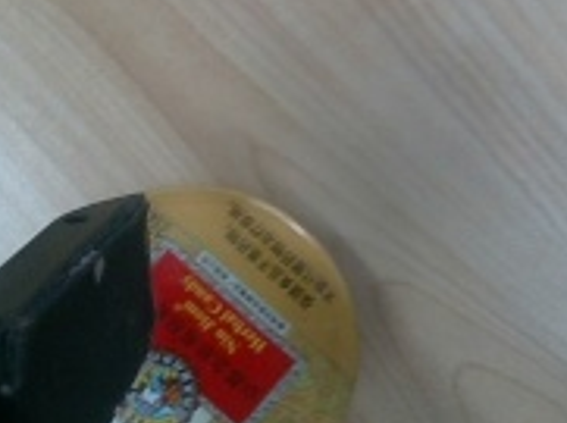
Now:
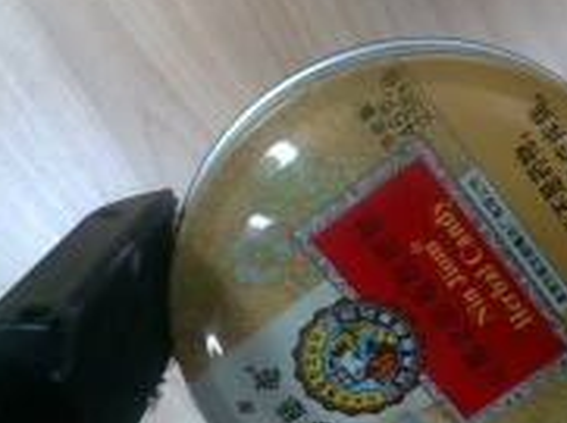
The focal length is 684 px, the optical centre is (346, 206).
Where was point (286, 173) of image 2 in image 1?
moved
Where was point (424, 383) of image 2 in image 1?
moved
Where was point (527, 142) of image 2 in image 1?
moved
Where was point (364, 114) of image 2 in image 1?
moved
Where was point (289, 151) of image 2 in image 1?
moved
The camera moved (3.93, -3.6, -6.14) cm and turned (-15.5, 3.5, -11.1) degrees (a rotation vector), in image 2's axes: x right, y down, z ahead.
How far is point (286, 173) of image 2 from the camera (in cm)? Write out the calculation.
Same point in image 1: it moved, so can't triangulate
Estimated depth ~ 8.4 cm
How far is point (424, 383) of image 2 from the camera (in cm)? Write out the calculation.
Same point in image 1: it moved, so can't triangulate
Estimated depth ~ 8.9 cm
